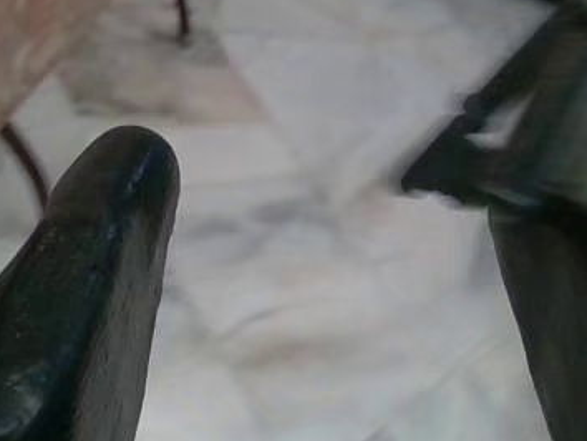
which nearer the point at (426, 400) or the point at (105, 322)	The point at (105, 322).
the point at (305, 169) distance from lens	108.8 cm.
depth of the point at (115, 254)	6.9 cm.
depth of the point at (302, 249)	99.1 cm.
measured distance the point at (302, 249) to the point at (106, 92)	39.6 cm.
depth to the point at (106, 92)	104.3 cm.
